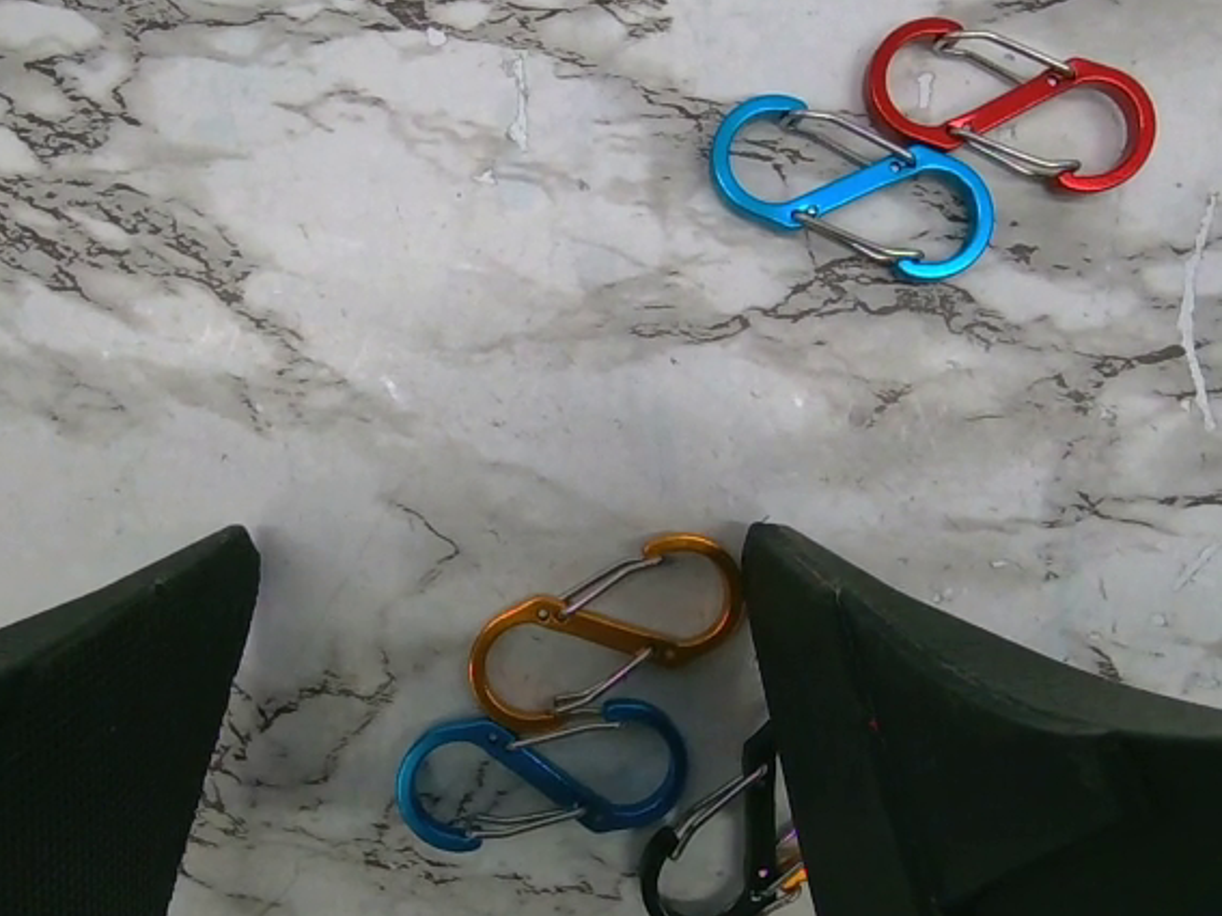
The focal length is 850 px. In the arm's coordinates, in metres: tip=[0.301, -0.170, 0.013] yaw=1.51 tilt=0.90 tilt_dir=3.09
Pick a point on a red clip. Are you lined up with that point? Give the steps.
Red clip: at (1065, 74)
Spot straight below the gripper: (500, 543)
Error right in the image: about 0.099 m
Error up in the image: about 0.082 m
Image right, in the arm's axes = (cos(yaw), sin(yaw)) = (cos(1.51), sin(1.51)) = (0.061, 0.998)
Image up, in the arm's axes = (-sin(yaw), cos(yaw)) = (-0.998, 0.061)
Move = error right * image right + error up * image up = 0.099 * (0.061, 0.998) + 0.082 * (-0.998, 0.061) = (-0.076, 0.104) m
Target = tip + move = (0.301, -0.170) + (-0.076, 0.104) = (0.225, -0.066) m
Length of the move = sqrt((-0.076)^2 + 0.104^2) = 0.129 m
Lined up (within 0.02 m)? 0.129 >= 0.02, so no
